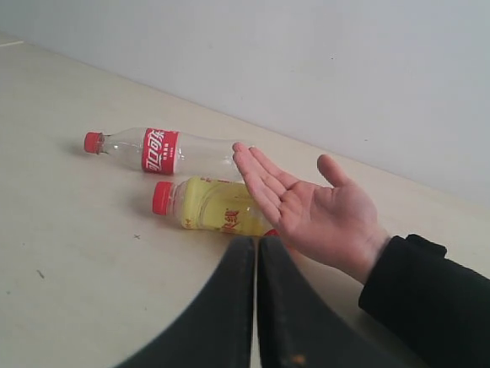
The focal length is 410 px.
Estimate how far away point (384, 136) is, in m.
0.710
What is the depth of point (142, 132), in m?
0.618
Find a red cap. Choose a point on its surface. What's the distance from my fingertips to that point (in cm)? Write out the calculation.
Where the fingertips would meet: at (259, 268), depth ~ 12.0 cm
Red cap: at (160, 199), depth ~ 49.9 cm
Forward = object depth - fingertip depth = 49.9 - 12.0 = 37.9 cm
Right of the fingertips ~ -11.4 cm
Down from the fingertips ~ 2.4 cm
Straight-line distance = sqrt(forward**2 + right**2 + down**2) = sqrt(37.9**2 + (-11.4)**2 + 2.4**2) = 39.7 cm
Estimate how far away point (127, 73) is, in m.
0.917
